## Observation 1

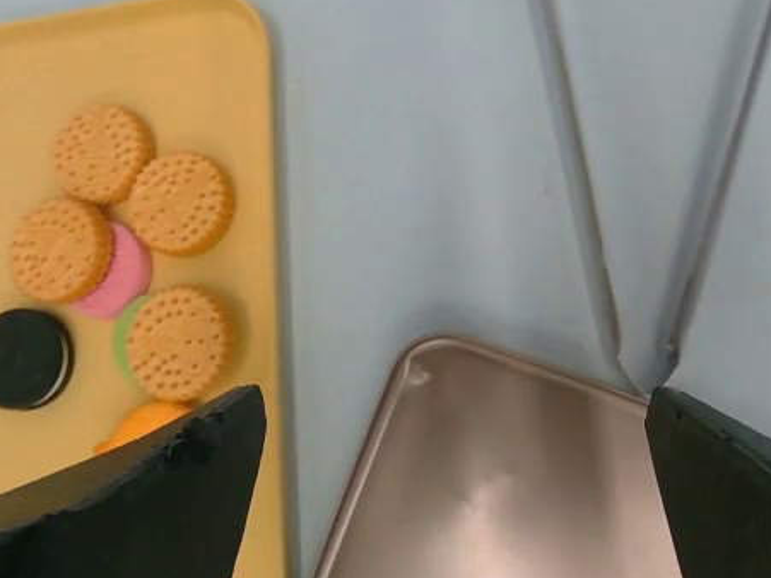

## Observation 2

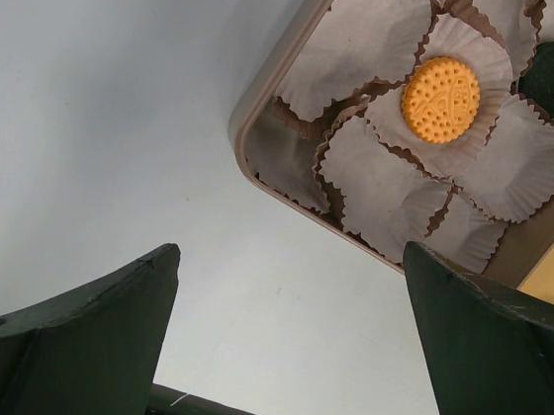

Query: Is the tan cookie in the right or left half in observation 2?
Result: Right
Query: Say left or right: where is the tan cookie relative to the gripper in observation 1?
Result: Left
